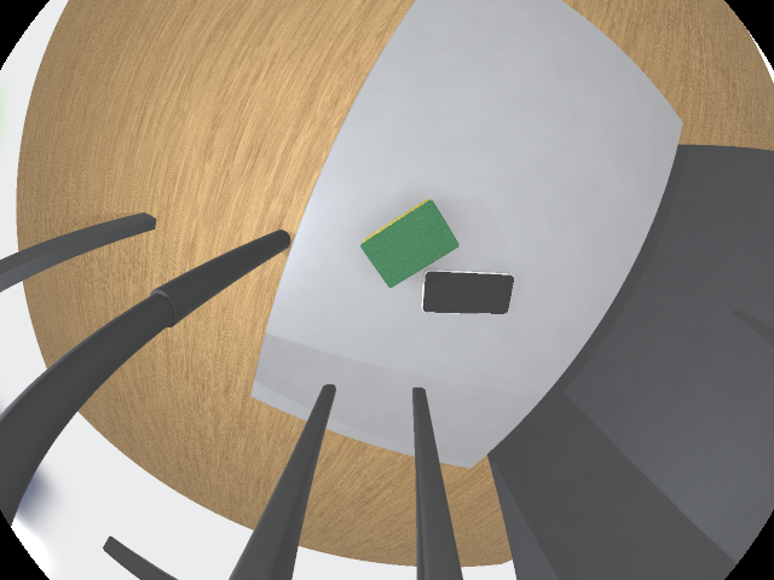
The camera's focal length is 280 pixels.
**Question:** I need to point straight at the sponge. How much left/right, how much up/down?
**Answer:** 2.4 cm to the right, 1.1 cm up.

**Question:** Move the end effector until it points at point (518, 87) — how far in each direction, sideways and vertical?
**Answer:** 19.2 cm to the right, 26.0 cm up.

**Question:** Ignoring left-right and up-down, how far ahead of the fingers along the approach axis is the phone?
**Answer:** 30.7 cm.

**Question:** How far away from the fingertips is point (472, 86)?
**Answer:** 41.6 cm.

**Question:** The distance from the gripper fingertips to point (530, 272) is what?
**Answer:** 39.2 cm.

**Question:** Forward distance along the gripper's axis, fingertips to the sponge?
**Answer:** 27.3 cm.

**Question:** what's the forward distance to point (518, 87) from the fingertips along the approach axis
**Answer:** 31.3 cm.

